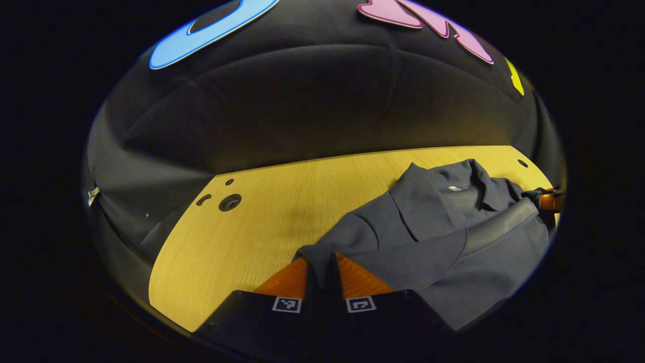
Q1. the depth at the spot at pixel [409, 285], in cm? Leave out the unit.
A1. 10.6

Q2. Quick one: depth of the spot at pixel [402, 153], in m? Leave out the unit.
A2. 0.321

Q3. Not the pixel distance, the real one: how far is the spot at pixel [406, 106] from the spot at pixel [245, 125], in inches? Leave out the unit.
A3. 12.0

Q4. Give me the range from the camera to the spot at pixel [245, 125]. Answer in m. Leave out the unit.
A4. 0.264

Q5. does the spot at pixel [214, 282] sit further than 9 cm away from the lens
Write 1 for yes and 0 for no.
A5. 1

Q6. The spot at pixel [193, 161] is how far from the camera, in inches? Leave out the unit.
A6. 12.6

